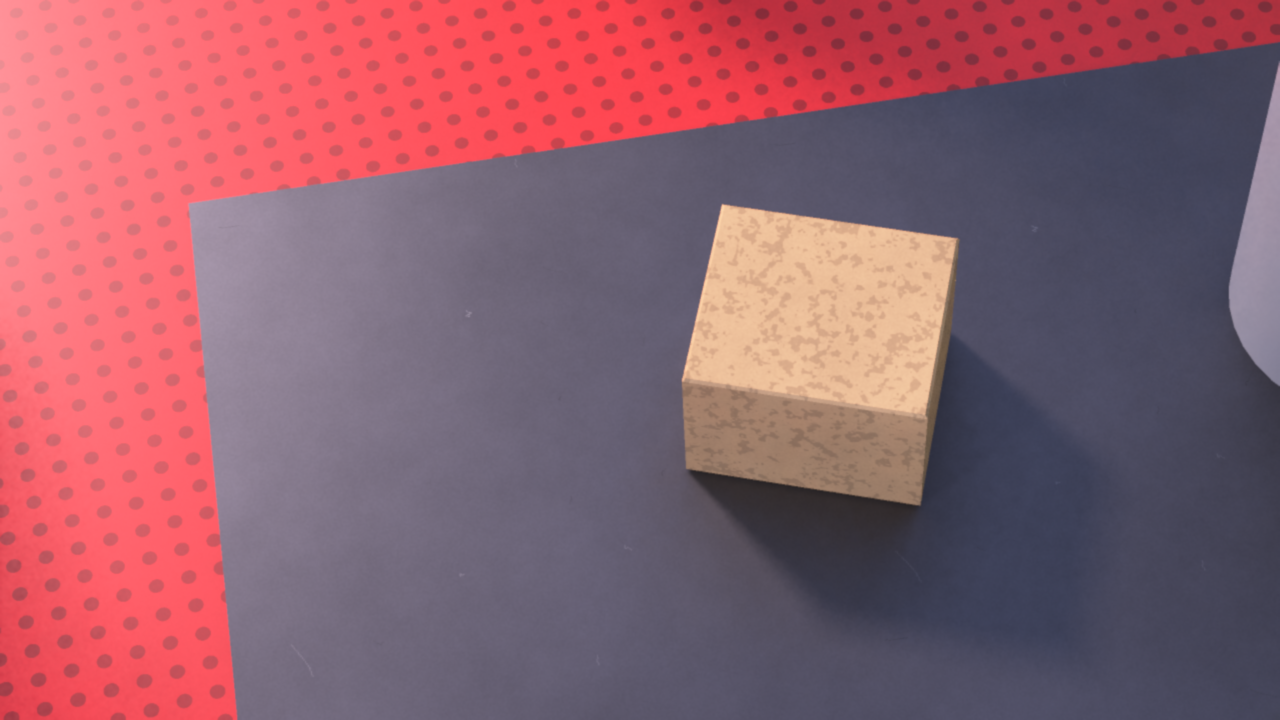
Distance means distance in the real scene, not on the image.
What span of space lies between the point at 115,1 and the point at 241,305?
12.5 centimetres

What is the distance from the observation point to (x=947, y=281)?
0.838m

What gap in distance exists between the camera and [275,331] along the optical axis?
895 millimetres

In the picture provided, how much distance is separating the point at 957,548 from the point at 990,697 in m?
0.046

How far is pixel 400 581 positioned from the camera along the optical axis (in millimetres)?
850

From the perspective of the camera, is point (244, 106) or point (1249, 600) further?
point (244, 106)

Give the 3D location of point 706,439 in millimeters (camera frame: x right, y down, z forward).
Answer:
(18, 22, 849)

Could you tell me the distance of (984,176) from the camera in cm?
91.5

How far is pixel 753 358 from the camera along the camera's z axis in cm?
82.7

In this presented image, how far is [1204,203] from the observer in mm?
907

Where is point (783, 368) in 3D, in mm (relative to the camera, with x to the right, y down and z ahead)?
(38, 2, 825)

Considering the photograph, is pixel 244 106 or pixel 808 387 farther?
pixel 244 106

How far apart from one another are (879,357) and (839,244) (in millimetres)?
38

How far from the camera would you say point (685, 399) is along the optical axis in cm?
83.3

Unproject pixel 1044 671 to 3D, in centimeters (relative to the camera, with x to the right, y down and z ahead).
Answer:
(10.9, 8.4, 82.9)

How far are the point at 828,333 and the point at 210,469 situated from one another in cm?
18.2

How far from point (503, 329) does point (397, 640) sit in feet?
0.339

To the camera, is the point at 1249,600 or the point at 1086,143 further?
the point at 1086,143

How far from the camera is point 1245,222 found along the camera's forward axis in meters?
0.859

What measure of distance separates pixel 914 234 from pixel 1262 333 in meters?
0.104

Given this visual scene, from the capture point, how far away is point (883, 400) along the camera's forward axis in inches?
32.24
